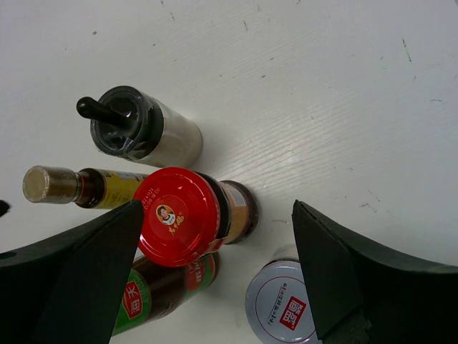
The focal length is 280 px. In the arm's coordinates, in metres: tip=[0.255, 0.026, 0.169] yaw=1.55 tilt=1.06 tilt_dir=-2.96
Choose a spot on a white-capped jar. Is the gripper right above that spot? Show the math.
White-capped jar: pixel (283, 312)
Where the gripper would land: (273, 211)
Gap right in the image ≈ 0.023 m
Gap up in the image ≈ -0.070 m
Image right, in the arm's axes = (cos(yaw), sin(yaw)) = (cos(1.55), sin(1.55)) = (0.021, 1.000)
Image up, in the arm's axes = (-sin(yaw), cos(yaw)) = (-1.000, 0.021)
Move = gap right * image right + gap up * image up = 0.023 * (0.021, 1.000) + (-0.070) * (-1.000, 0.021) = (0.070, 0.022) m
New position = tip + move = (0.255, 0.026) + (0.070, 0.022) = (0.325, 0.048) m
Distance to move = sqrt(0.070^2 + 0.022^2) = 0.073 m
Lined up (within 0.02 m)? 0.073 >= 0.02, so no
